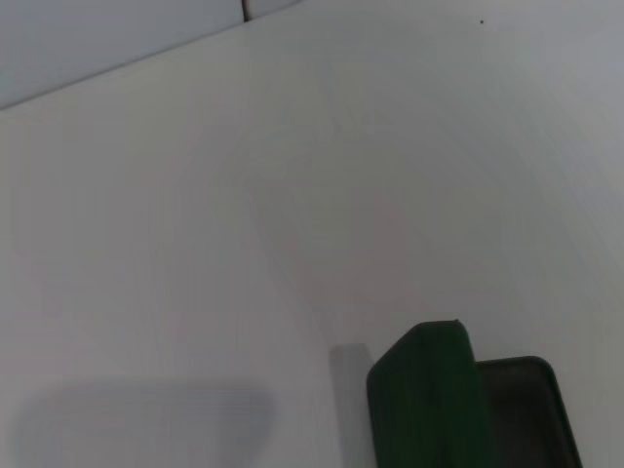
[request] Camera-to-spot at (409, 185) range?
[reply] 31.3 centimeters
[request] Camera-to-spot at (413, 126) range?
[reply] 33.2 centimeters
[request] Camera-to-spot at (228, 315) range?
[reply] 28.1 centimeters
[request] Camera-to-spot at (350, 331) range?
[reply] 27.6 centimeters
